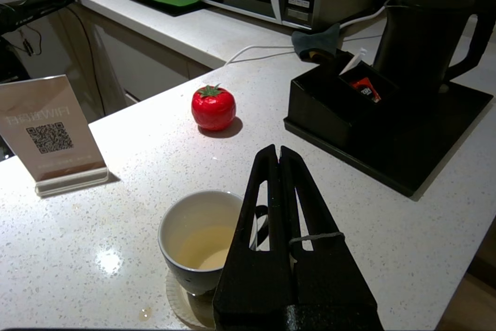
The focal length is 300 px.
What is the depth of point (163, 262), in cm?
35.9
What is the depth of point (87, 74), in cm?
157.1
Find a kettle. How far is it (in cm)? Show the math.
Position in the image: (426, 22)
Opposite edges: (378, 48), (485, 48)
Span in pixels = 485 - 378 = 107 px
Actual span ≈ 17.6 cm
Distance = focal length × actual span / span in pixels = 300 × 17.6 / 107 = 49.3 cm
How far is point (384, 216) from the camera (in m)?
0.406
